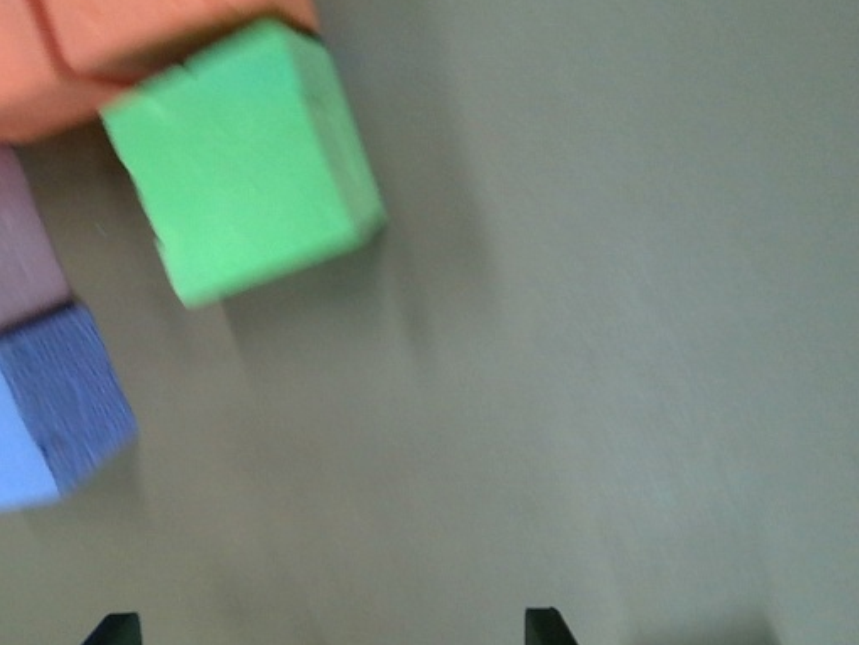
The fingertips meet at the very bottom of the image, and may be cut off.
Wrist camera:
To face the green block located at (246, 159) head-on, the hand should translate 2.5 cm left and 11.8 cm up.
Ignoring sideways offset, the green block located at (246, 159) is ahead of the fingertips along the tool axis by 2.9 cm.
